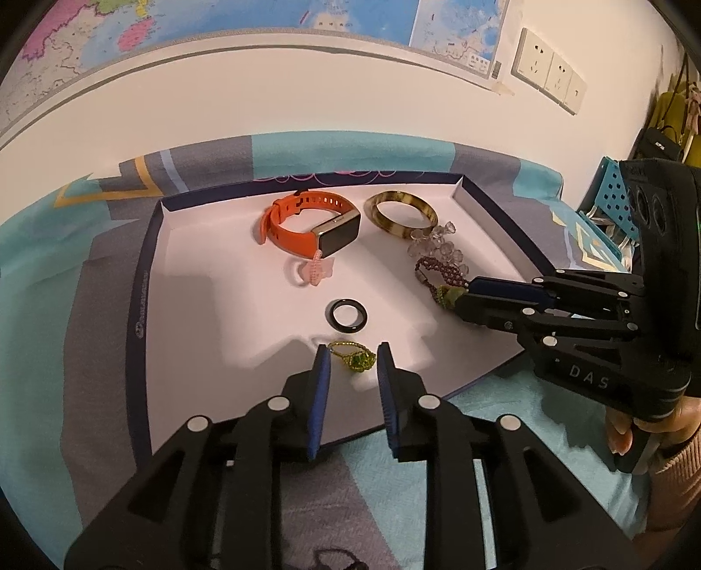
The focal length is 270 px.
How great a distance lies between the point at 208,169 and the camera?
0.22m

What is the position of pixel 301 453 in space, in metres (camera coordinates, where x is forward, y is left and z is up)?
(0.065, 0.014, -0.049)

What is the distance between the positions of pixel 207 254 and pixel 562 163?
69.0 cm

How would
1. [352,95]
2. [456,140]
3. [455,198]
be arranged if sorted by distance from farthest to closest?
1. [456,140]
2. [455,198]
3. [352,95]

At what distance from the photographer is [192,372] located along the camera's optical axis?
0.388 feet

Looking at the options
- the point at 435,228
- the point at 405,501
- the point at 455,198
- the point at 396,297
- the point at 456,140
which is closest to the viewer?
the point at 405,501

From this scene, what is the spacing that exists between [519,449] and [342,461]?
0.08m

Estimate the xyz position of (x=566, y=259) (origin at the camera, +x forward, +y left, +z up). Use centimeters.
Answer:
(25.5, -26.5, 2.9)

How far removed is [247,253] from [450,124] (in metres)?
0.30

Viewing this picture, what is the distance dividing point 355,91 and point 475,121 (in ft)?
0.62

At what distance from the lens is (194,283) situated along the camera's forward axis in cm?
15.4

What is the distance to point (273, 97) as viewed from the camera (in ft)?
0.69

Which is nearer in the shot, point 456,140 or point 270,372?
point 270,372

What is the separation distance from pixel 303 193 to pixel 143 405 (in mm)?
185

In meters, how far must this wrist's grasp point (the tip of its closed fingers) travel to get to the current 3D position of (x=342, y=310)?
0.04

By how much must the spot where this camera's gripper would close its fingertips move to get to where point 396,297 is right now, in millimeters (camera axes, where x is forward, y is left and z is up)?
(44, -29, 25)

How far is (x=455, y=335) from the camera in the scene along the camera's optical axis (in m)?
0.16

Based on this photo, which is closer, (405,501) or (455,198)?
(405,501)

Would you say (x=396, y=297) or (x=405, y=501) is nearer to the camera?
(x=405, y=501)

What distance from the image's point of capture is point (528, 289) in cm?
14.0

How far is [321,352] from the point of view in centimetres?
11.5

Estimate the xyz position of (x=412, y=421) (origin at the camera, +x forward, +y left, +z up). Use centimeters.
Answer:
(7.2, -1.8, -4.2)

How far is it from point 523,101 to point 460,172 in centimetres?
18.6

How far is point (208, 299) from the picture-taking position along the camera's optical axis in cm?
14.9

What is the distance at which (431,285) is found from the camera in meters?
0.18

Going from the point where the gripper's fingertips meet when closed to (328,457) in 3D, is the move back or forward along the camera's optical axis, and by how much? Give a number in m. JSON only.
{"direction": "back", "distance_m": 0.023}

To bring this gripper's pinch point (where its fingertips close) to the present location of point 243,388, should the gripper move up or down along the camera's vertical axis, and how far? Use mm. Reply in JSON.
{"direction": "down", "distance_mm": 18}
